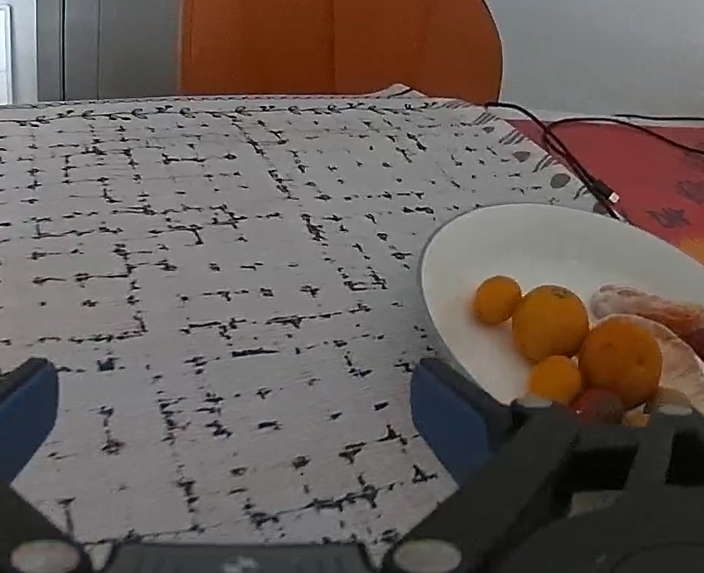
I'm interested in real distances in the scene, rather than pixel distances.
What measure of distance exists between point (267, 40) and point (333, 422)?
0.581 meters

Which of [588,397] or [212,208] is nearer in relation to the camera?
[588,397]

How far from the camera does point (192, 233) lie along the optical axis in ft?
1.133

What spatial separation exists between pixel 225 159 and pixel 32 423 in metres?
0.327

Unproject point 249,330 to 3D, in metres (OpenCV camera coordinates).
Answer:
(-0.047, 0.020, 0.296)

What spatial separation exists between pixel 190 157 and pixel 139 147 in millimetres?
36

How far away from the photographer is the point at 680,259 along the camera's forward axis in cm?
35.7

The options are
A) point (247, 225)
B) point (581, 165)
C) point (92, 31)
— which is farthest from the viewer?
point (92, 31)

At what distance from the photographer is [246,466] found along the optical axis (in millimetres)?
236

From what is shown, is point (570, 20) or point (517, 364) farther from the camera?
point (570, 20)

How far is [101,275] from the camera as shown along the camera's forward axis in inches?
11.80

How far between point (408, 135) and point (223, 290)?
0.248 m

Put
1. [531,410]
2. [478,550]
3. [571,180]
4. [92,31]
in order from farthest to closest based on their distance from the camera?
[92,31] > [571,180] > [531,410] > [478,550]

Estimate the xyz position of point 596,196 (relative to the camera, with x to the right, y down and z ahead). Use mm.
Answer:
(184, -62, 460)

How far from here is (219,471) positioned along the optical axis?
23.1cm

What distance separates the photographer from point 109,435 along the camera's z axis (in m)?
0.231

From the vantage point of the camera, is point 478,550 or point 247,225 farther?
point 247,225

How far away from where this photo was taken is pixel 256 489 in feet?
0.750

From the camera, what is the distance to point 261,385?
0.271 metres

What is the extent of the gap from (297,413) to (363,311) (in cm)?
7.7

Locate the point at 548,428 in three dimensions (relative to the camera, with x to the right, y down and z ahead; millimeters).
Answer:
(30, 22, 95)

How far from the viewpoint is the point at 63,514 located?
199mm

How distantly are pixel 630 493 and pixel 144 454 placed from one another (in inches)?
7.63
